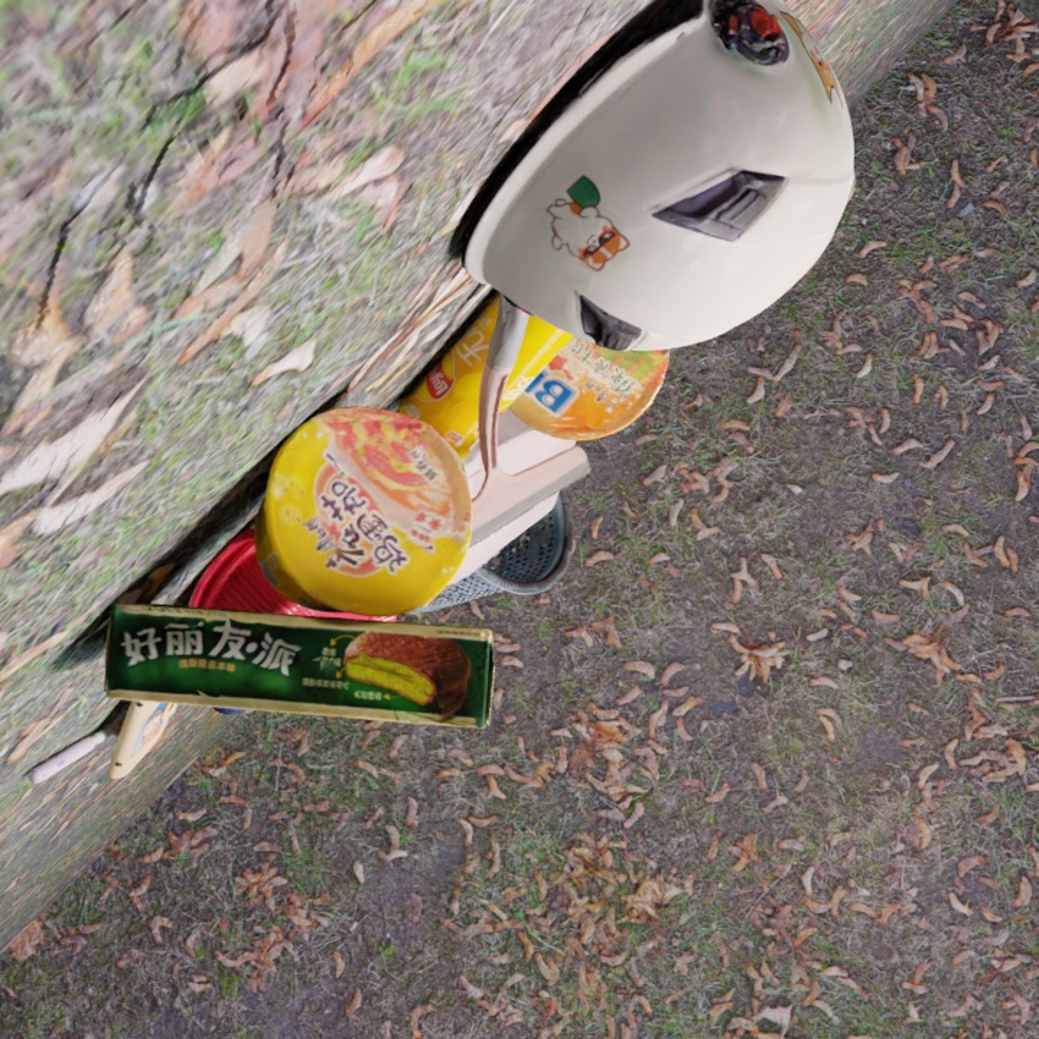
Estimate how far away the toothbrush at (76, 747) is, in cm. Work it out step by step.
Edges: (31, 782), (122, 718)
Physical size across the line of sight ≈ 9.9 cm
Size in pixels = √((122 − 31)² + (782 − 718)²) = 111 px
Focal length ≈ 1320 px
Depth = focal length × physical size ÷ size in pixels = 1320 × 9.9 ÷ 111 = 117.7 cm
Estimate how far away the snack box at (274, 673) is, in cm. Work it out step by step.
Edges: (106, 651), (493, 678)
Physical size across the line of sight ≈ 25.1 cm
Size in pixels = √((493 − 106)² + (678 − 651)²) = 388 px
Depth = focal length × physical size ÷ size in pixels = 1320 × 25.1 ÷ 388 = 85.4 cm
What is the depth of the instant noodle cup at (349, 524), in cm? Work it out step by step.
Edges: (256, 518), (471, 518)
Physical size across the line of sight ≈ 14.4 cm
Size in pixels = 471 − 256 = 215 px
Depth = focal length × physical size ÷ size in pixels = 1320 × 14.4 ÷ 215 = 88.4 cm
